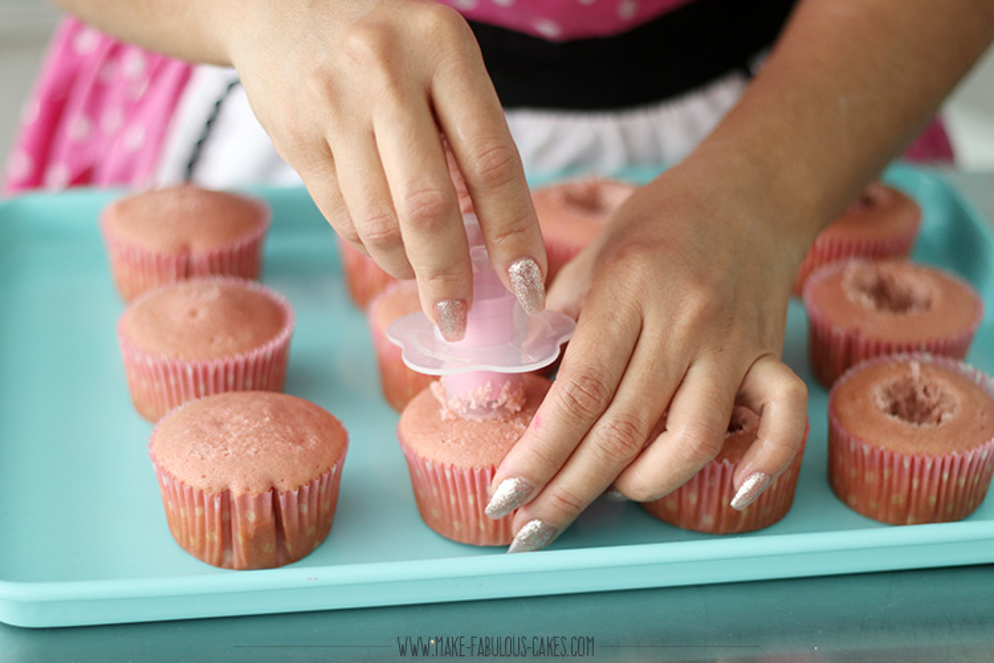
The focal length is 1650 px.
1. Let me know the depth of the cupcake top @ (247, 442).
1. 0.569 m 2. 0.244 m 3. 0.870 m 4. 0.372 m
1.
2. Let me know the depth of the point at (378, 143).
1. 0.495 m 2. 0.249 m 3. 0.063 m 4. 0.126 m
1.
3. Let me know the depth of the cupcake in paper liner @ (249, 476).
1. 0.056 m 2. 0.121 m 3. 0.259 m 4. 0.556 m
4.
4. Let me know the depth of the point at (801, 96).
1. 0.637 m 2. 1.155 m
1.
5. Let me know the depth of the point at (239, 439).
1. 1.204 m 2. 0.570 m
2.
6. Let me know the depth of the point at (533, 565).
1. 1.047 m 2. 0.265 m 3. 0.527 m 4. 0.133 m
3.
